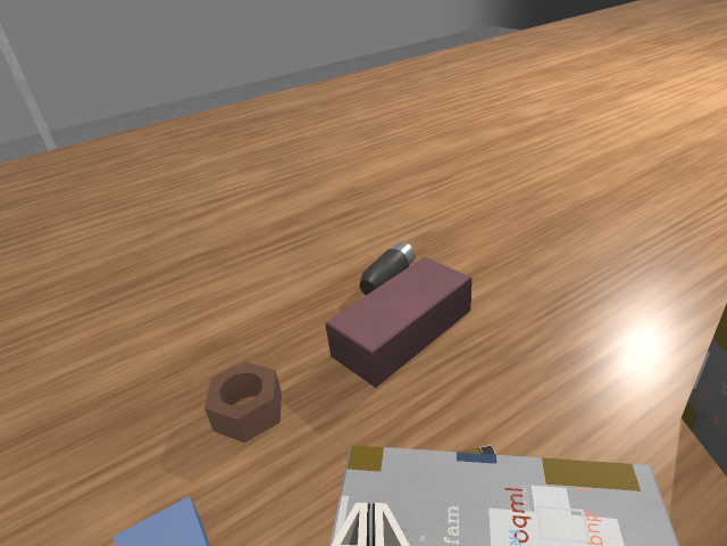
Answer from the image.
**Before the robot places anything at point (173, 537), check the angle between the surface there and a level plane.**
0 deg

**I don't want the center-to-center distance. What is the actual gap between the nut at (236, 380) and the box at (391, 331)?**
0.034 m

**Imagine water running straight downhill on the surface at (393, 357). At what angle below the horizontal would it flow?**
90 deg

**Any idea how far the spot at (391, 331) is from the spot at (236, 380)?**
0.080 m

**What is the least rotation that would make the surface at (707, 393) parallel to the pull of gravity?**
0 deg

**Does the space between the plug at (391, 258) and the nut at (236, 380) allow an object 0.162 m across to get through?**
no

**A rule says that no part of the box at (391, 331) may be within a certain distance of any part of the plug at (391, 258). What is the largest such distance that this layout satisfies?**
0.011 m

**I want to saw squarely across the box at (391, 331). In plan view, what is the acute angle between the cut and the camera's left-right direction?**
49 deg

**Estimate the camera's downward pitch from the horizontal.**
34 deg

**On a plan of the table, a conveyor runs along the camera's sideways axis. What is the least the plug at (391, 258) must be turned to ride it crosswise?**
38 deg

